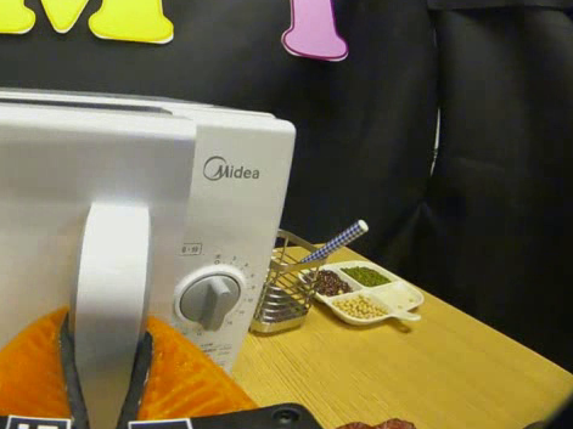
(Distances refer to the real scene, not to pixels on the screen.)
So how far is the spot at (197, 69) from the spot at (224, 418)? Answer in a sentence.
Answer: It's about 63.3 cm.
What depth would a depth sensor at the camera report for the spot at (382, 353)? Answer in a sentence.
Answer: The camera is 37.4 cm from the spot at (382, 353).
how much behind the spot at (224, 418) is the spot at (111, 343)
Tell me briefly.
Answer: Just about 2.9 cm.
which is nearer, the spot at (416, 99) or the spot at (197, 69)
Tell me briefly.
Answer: The spot at (197, 69), I think.
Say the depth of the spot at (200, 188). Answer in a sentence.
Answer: Its depth is about 18.6 cm.
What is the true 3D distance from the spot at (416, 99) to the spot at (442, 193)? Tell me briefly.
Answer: 25.8 cm
